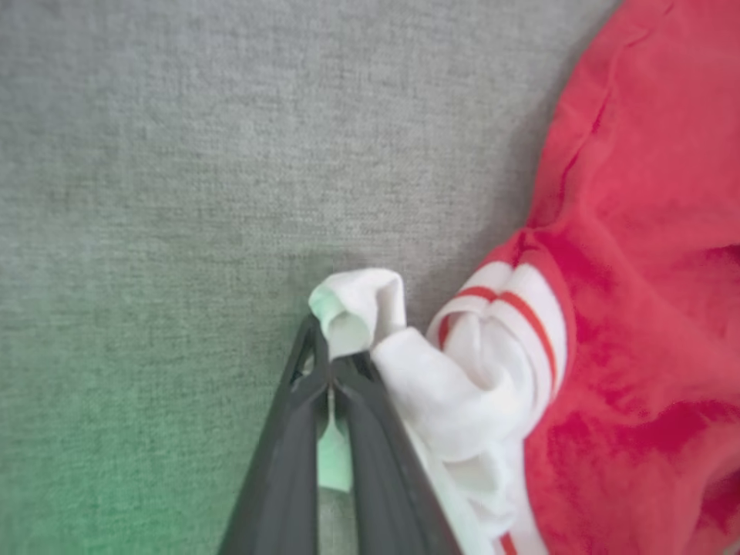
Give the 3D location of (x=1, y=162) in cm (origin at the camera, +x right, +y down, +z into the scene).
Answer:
(-7.4, -2.3, 6.5)

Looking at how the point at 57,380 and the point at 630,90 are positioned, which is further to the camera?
the point at 630,90

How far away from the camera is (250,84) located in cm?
8.3

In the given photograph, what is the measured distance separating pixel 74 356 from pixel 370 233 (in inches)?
2.75

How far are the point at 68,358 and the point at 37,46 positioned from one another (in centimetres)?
6.6

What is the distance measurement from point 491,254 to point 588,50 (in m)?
0.077

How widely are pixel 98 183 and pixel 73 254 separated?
1.6cm

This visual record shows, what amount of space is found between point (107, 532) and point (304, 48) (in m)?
0.119

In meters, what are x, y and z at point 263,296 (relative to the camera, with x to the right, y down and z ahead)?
(-0.025, 0.004, 0.085)

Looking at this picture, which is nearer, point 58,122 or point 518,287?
point 58,122

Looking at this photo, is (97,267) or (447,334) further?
(447,334)

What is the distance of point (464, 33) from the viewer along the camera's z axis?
3.97 inches

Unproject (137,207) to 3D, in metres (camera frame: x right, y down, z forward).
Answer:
(-0.049, -0.015, 0.074)

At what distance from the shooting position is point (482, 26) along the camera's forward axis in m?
0.102

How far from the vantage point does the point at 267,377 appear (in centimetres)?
8.6

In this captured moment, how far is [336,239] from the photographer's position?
9.0 centimetres

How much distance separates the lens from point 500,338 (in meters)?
0.092

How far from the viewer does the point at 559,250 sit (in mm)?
110

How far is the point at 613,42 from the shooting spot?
121mm

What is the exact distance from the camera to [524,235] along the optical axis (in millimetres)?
108
